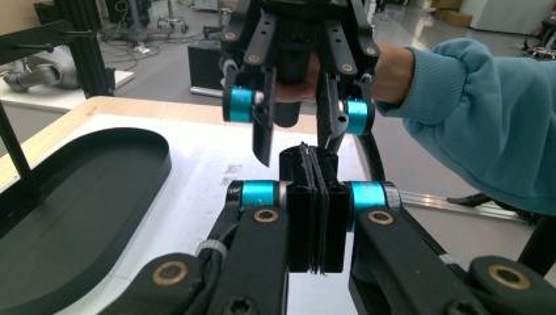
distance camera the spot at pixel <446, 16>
170.9 inches

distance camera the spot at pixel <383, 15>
171.2 inches

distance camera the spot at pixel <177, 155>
18.4 inches

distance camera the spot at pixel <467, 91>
9.6 inches

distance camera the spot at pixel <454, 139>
10.2 inches

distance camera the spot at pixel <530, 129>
9.4 inches

